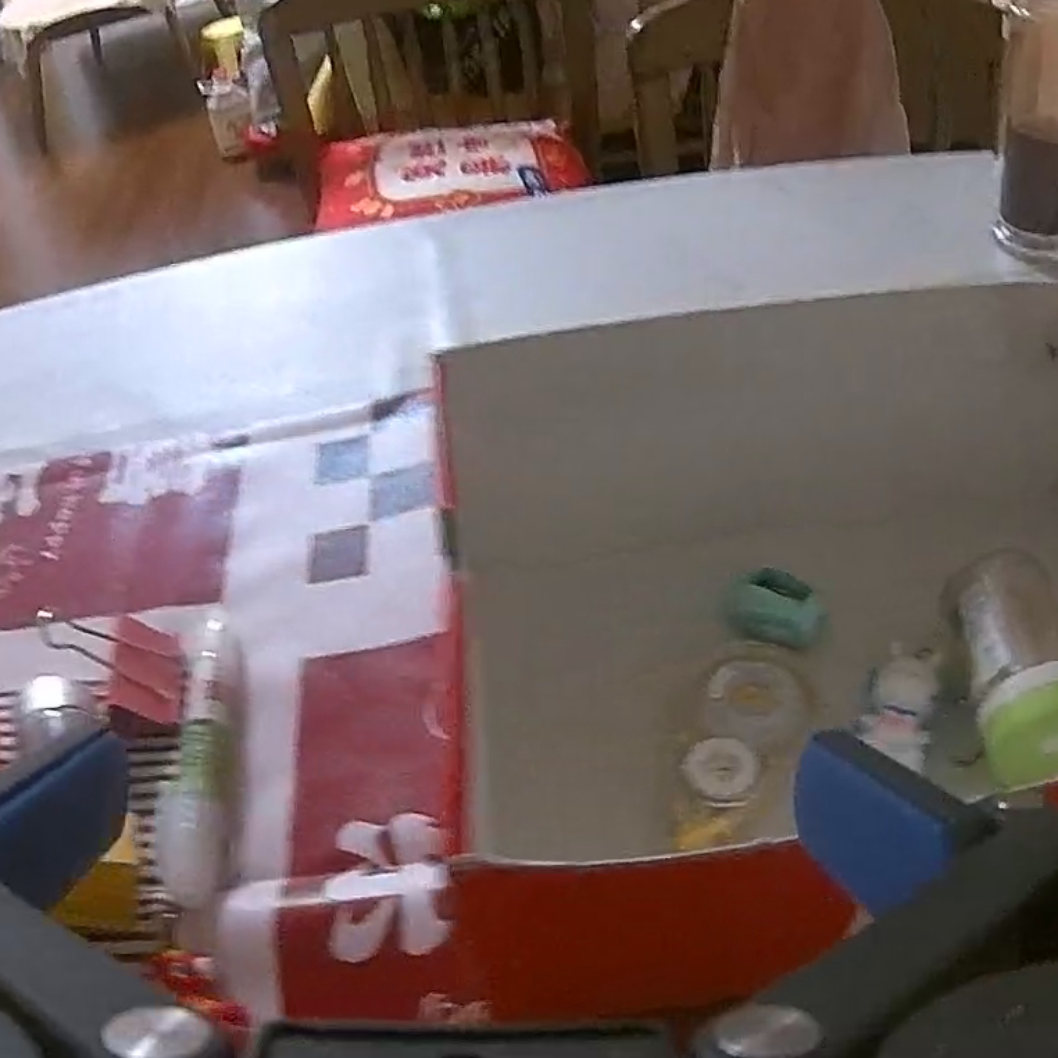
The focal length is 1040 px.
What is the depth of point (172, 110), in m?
3.214
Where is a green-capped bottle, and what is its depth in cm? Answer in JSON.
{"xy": [1023, 675], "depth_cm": 29.4}
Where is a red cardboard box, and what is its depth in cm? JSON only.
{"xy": [696, 933], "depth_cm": 23.2}
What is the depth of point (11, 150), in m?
3.283
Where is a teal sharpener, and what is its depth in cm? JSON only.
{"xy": [781, 608], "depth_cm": 36.3}
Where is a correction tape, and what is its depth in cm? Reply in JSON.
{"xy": [732, 744], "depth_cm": 32.9}
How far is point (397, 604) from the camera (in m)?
0.433
